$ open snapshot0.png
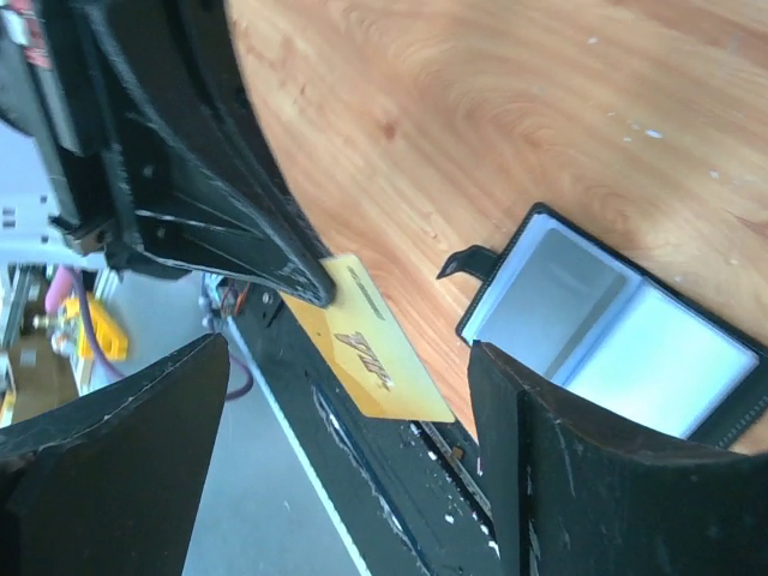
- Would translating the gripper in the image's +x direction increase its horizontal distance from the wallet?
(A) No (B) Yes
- A
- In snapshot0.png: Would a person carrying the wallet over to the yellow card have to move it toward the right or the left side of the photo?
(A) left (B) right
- A
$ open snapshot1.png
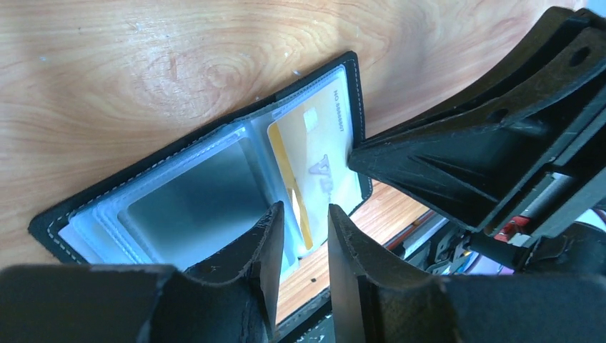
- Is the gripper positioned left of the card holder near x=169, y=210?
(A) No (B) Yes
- A
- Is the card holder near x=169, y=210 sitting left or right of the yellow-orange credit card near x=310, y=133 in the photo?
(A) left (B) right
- A
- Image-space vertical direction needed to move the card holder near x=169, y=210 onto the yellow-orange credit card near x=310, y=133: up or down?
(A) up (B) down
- A
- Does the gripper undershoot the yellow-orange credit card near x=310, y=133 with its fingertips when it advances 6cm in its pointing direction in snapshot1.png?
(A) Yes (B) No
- B
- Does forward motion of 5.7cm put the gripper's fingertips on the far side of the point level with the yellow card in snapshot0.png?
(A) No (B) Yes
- B
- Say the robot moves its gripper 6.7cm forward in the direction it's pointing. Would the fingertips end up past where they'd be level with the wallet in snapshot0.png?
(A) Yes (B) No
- B
